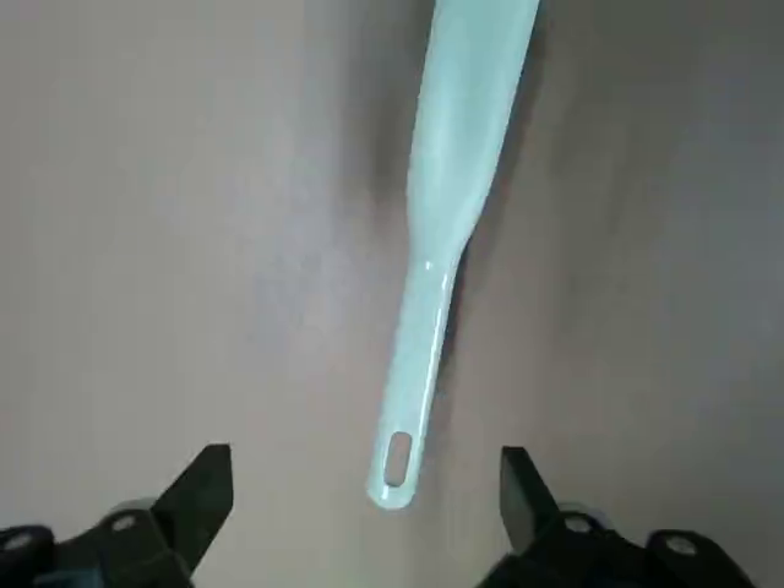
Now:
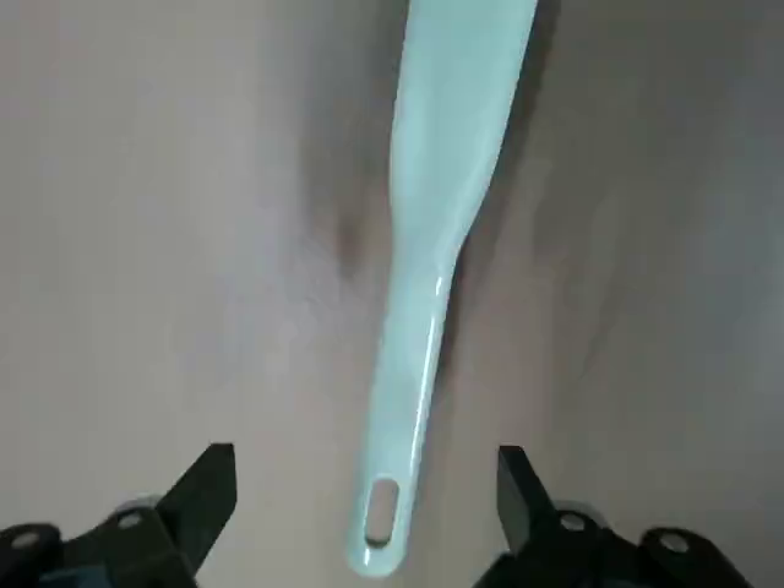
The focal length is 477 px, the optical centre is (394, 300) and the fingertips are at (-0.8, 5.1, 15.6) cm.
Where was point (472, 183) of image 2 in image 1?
[475, 194]
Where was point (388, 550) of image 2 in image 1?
[403, 488]
